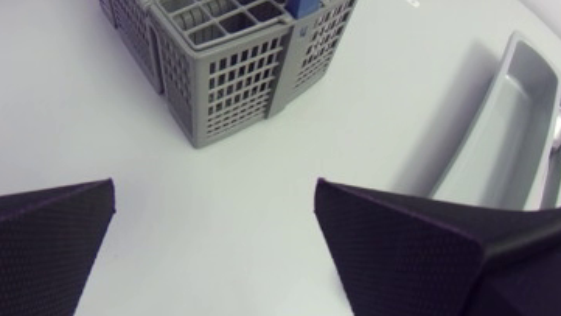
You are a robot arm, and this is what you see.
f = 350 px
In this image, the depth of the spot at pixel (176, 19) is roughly 18.0 centimeters.
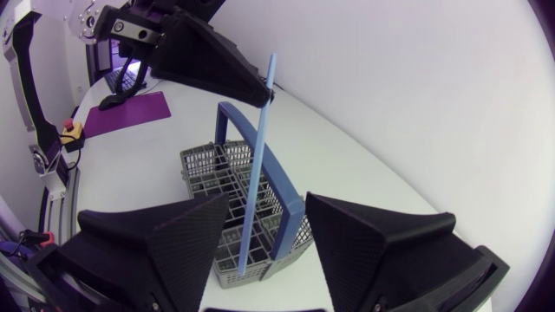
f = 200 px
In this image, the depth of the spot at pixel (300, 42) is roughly 79.9 centimeters.
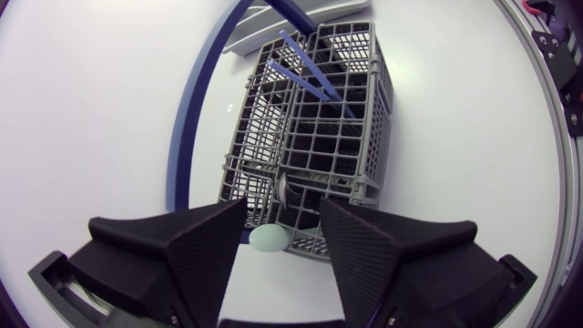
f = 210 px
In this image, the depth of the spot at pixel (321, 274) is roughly 24.1 centimeters.
